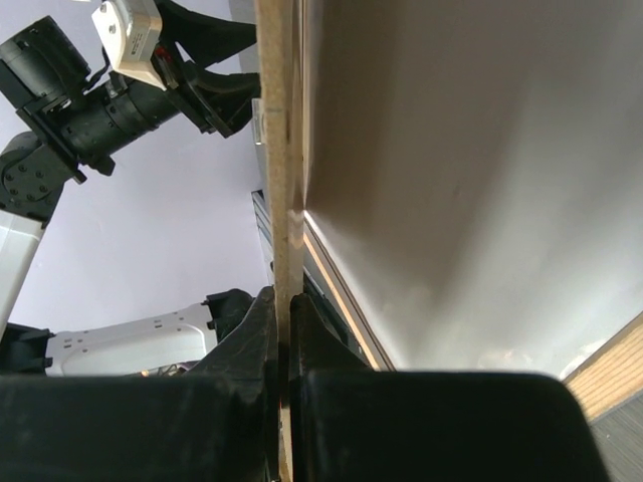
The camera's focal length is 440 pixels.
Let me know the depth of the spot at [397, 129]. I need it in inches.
Close to 11.2 in.
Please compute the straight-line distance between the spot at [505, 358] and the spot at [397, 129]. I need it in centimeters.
That's roughly 15.3 cm.
